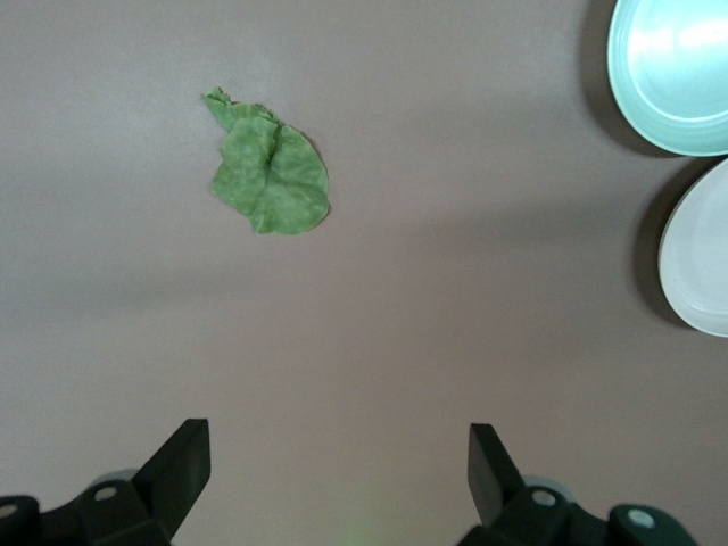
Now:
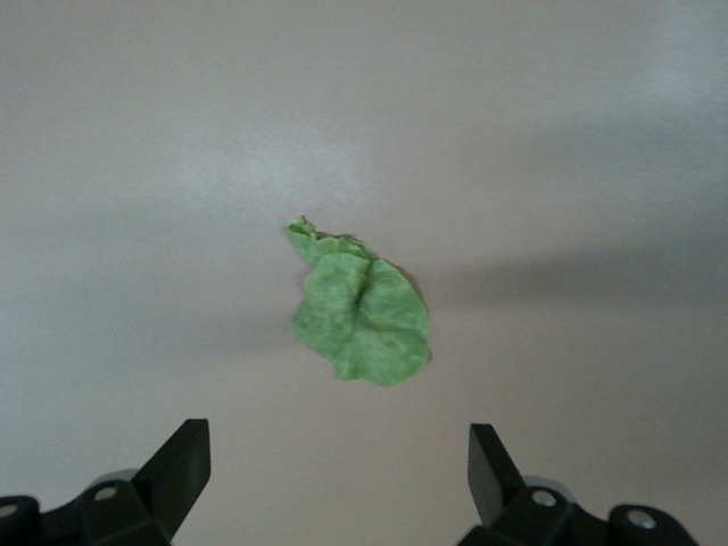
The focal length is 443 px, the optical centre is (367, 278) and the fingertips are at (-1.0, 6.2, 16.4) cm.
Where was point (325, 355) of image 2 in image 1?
[243, 211]
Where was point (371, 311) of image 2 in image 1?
[280, 170]
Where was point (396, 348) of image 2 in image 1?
[302, 199]
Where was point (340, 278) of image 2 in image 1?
[253, 138]
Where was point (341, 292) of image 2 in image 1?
[255, 151]
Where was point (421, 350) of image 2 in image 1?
[322, 202]
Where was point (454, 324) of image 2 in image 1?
[348, 181]
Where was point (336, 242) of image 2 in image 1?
[248, 107]
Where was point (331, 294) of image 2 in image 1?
[246, 152]
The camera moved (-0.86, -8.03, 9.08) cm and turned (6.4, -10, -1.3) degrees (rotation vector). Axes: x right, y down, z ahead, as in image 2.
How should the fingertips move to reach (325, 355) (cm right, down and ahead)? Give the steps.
In image 1: (243, 211)
Lens distortion: small
Without the rotation = (243, 211) rotated by (-6.4, 10, 1.3) degrees = (325, 261)
Shift in y = 261 − 355 = -94 px
Pixels from centre = 261 − 278 = -17 px
Depth = (focal length × move down − pixels from centre × move ahead) ÷ shift = (443 × (-8.03) − (-17) × 9.08) ÷ (-94) = (-3557.29 − (-154.36)) ÷ (-94) = -3402.93 ÷ (-94) = 36.2 cm
Right of the camera = (x − centre x) × depth ÷ focal length = (325 − 367) × 36.2 ÷ 443 = -3.4 cm
Down from the camera = (y − centre y) × depth ÷ focal length = (355 − 278) × 36.2 ÷ 443 = 6.3 cm
From the fingertips = (right, down, depth) − fingertips = (-3.4, 6.3, 36.2) − (-1.0, 6.2, 16.4) = (-2.4, 0.1, 19.8) cm
Between the fingers? no
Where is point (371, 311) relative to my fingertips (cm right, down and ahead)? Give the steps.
In image 1: (280, 170)
Lens distortion: small
Without the rotation = (280, 170) rotated by (-6.4, 10, 1.3) degrees = (361, 222)
Shift in y = 222 − 311 = -89 px
Pixels from centre = 222 − 278 = -56 px
Depth = (focal length × move down − pixels from centre × move ahead) ÷ shift = (443 × (-8.03) − (-56) × 9.08) ÷ (-89) = (-3557.29 − (-508.48)) ÷ (-89) = -3048.81 ÷ (-89) = 34.3 cm
Right of the camera = (x − centre x) × depth ÷ focal length = (371 − 367) × 34.3 ÷ 443 = 0.3 cm
Down from the camera = (y − centre y) × depth ÷ focal length = (311 − 278) × 34.3 ÷ 443 = 2.6 cm
From the fingertips = (right, down, depth) − fingertips = (0.3, 2.6, 34.3) − (-1.0, 6.2, 16.4) = (1.3, -3.6, 17.9) cm
Between the fingers? no
